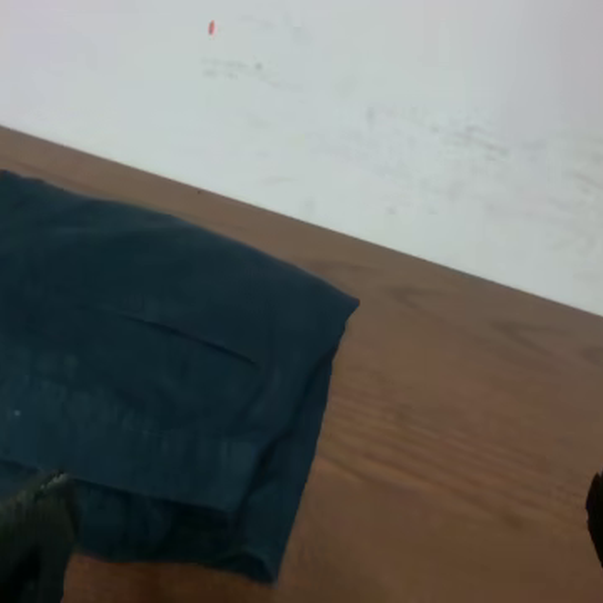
<question>Project the fingertip-to-black garment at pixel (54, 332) vector onto the approach axis: how long is it? [m] Roughly is fine. Format: JSON</question>
<answer>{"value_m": 0.17}</answer>
<question>If you want to line up with the black garment, is it a left or a right move? Format: JSON</question>
<answer>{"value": "left"}</answer>
